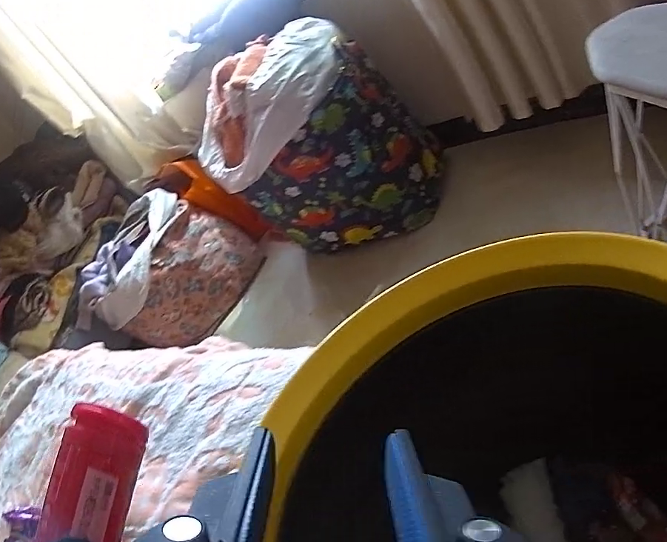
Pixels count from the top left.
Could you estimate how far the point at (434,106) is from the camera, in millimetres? 1261
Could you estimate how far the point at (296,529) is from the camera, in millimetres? 191
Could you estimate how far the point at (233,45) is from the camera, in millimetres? 1335
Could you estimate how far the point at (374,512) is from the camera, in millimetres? 232
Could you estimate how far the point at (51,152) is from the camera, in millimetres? 1632
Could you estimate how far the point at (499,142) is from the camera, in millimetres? 1252
